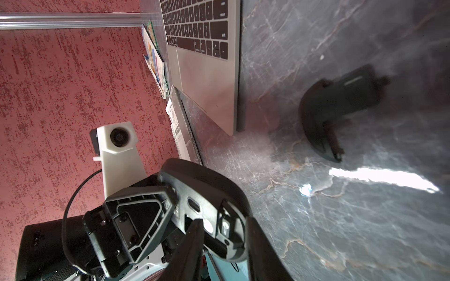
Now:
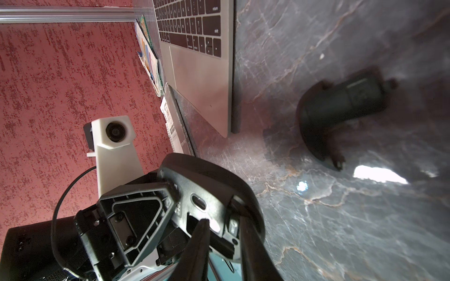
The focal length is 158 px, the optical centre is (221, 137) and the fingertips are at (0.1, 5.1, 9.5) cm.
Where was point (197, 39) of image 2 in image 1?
[204, 43]
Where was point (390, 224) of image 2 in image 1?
[386, 210]
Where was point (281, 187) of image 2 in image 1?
[285, 181]
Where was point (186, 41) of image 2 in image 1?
[193, 45]
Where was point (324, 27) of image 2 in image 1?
[324, 31]
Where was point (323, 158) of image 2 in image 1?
[324, 151]
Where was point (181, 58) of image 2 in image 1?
[187, 61]
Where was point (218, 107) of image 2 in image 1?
[224, 106]
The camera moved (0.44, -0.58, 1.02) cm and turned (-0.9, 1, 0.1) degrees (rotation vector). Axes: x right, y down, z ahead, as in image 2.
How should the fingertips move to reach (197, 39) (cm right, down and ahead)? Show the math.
Same point in image 1: (204, 43)
Lens distortion: small
With the camera's turn undone = (204, 43) rotated by (0.9, -1, -0.1) degrees = (201, 39)
Parallax in x = 201 - 197 = 4 px, too small to triangulate
Depth ≈ 20.7 cm
Right of the camera ≈ -3.2 cm
Down from the camera ≈ -11.9 cm
From the fingertips = (right, down, depth) - fingertips = (-3.2, -11.9, 20.7) - (0.1, 5.1, 9.5) = (-3.3, -17.0, 11.2) cm
Between the fingers? no
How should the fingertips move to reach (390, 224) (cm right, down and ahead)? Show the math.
Same point in image 1: (386, 210)
Lens distortion: small
With the camera's turn undone = (386, 210) rotated by (0.9, -1, -0.1) degrees = (379, 205)
Parallax in y = 205 - 224 = -19 px
Pixels from centre = 205 - 137 = 68 px
Depth = (focal length × move down - pixels from centre × move ahead) / parallax = (158 × (-0.58) - 68 × 1.02) / (-19) = (-91.64 - 69.36) / (-19) = -161 / (-19) = 8.5 cm
Right of the camera ≈ 9.1 cm
Down from the camera ≈ 4.4 cm
From the fingertips = (right, down, depth) - fingertips = (9.1, 4.4, 8.5) - (0.1, 5.1, 9.5) = (9.0, -0.7, -1.0) cm
Between the fingers? no
